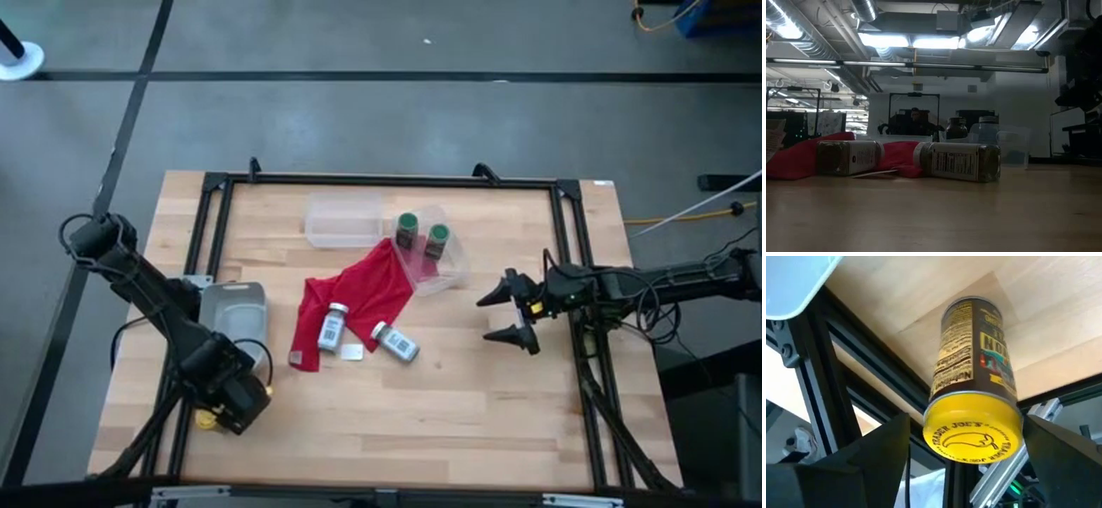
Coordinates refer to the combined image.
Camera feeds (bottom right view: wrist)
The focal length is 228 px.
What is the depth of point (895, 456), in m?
0.083
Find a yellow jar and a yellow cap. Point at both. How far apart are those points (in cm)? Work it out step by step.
Yellow jar: pixel (972, 376), depth ≈ 11.4 cm
Yellow cap: pixel (973, 434), depth ≈ 10.9 cm
Difference in the image plane ≈ 2.8 cm
Depth difference = 11.4 - 10.9 = 0.5 cm
Straight-line distance = √(difference in the image plane² + depth difference²) = √(2.8² + 0.5²) = 2.8 cm
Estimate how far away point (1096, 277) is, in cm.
15.4
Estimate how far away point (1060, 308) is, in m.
0.172
